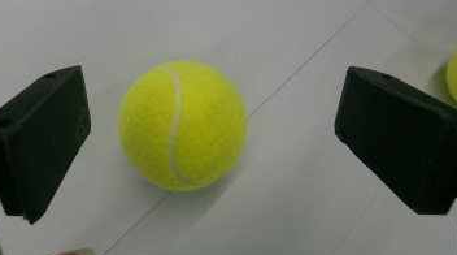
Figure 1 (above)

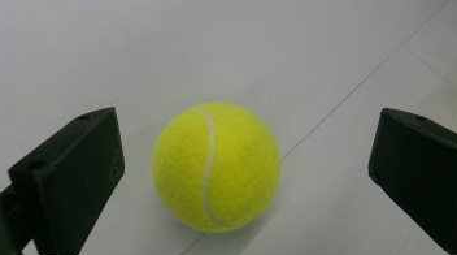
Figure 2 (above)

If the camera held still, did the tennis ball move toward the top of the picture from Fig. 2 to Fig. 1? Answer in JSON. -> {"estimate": "yes"}
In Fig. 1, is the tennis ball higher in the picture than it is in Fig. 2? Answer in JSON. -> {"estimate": "yes"}
